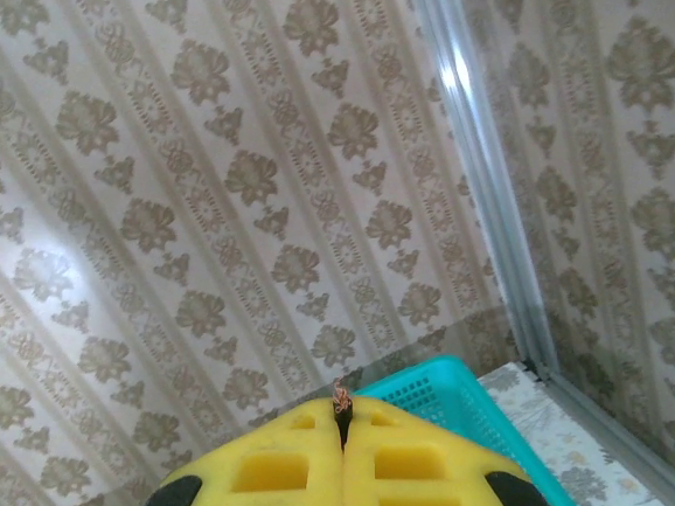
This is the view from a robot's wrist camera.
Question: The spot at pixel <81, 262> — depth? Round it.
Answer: 0.56m

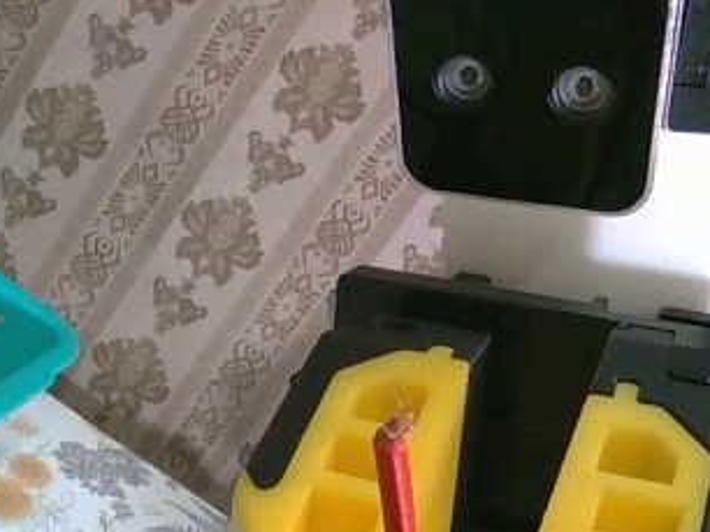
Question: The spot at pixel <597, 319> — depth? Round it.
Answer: 0.15m

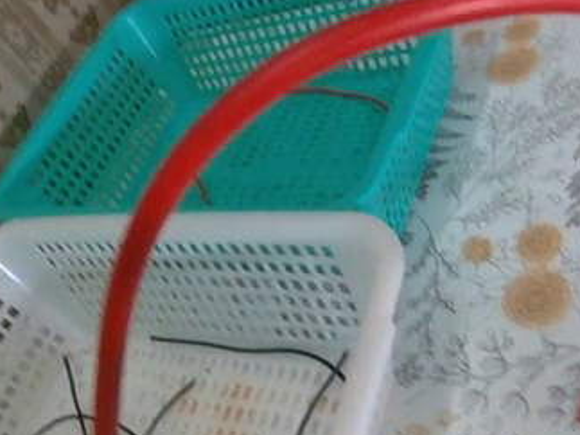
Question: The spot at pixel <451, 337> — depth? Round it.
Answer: 0.42m

